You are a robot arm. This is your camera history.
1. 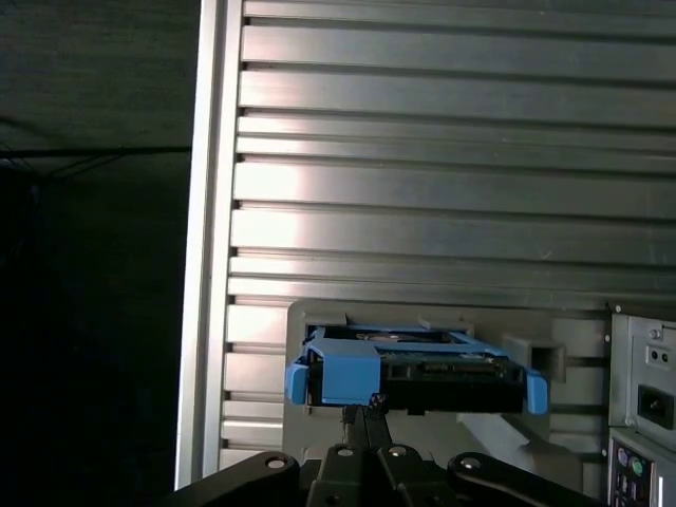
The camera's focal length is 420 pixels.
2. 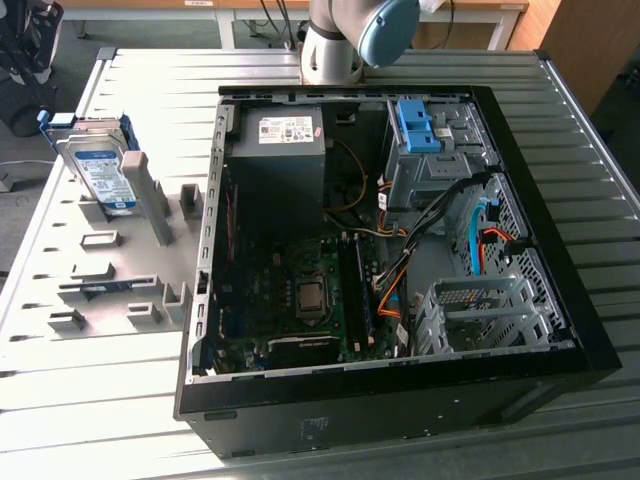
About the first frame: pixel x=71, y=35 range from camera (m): 1.189
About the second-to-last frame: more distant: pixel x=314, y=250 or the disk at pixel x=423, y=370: pixel x=314, y=250
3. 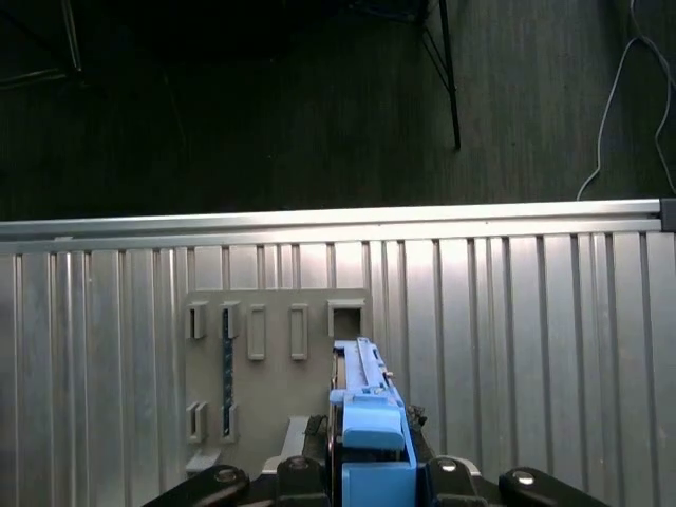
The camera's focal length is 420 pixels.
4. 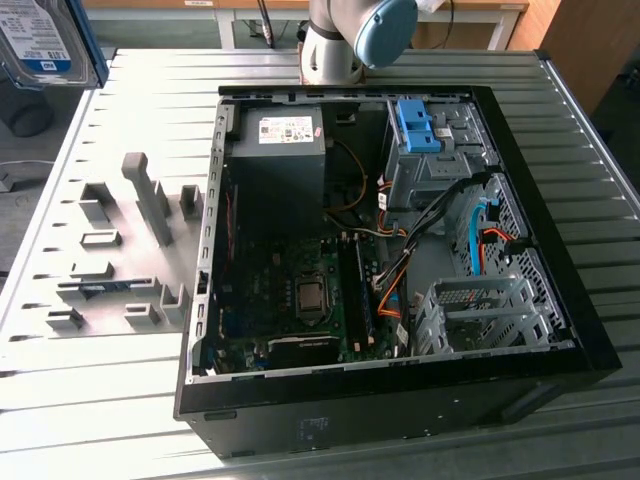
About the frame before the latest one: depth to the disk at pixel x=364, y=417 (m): 0.125
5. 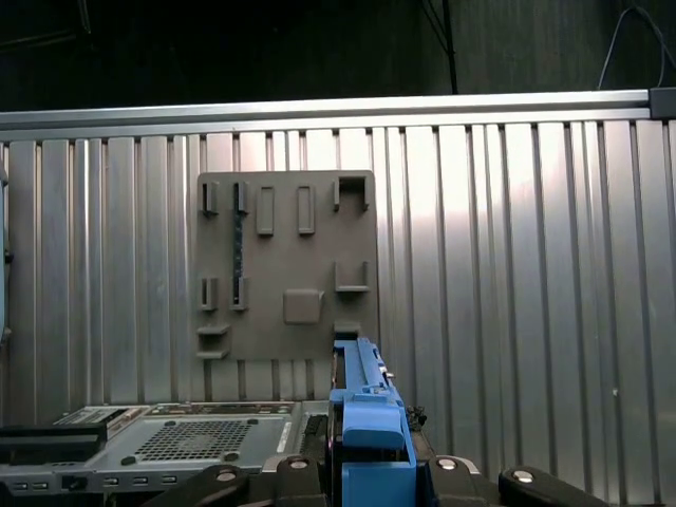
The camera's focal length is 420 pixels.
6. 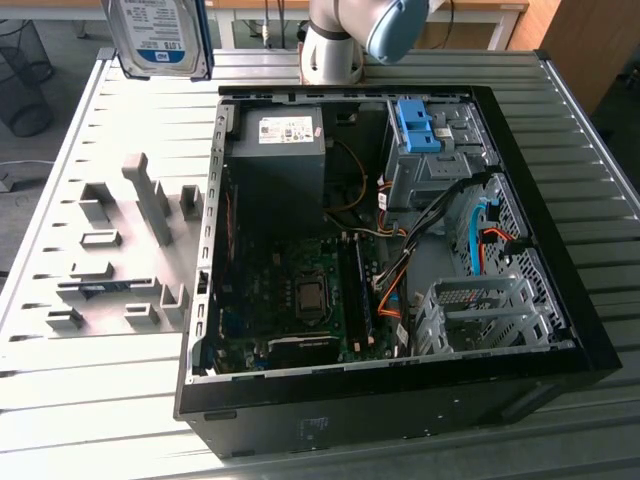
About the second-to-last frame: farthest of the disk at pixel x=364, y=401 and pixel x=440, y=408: pixel x=440, y=408
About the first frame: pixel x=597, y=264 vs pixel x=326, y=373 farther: pixel x=597, y=264
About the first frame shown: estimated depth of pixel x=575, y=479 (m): 0.200
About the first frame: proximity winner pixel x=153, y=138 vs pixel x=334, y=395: pixel x=334, y=395
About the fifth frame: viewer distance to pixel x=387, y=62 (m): 1.336
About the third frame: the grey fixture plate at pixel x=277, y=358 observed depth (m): 0.458
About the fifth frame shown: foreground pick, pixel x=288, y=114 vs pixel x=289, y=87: pixel x=288, y=114
